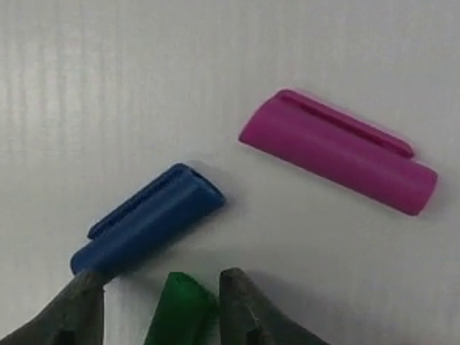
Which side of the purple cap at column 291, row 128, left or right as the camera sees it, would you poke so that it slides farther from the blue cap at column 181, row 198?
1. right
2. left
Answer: 2
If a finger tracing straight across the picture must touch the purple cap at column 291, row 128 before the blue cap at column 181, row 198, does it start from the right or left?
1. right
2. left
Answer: 1
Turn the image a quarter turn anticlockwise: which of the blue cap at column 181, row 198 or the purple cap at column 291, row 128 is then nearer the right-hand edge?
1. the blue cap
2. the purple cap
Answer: 1
